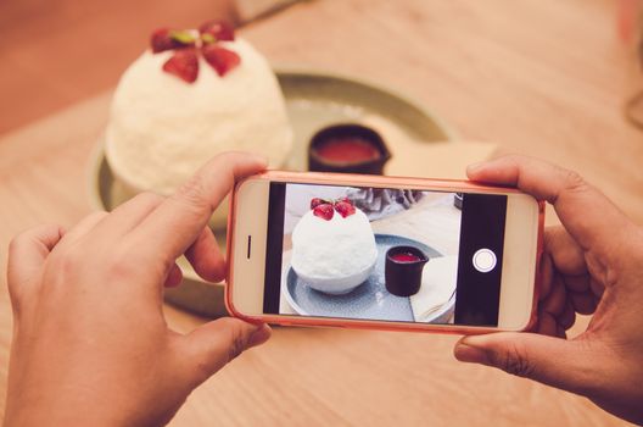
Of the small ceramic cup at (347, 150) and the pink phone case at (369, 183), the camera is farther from the small ceramic cup.
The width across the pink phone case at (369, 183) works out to 0.073 m.
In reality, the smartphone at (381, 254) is 0.073 m wide.
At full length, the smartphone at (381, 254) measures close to 0.151 m.
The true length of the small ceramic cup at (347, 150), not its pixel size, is 0.055 m.
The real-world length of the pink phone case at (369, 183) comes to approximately 0.151 m.
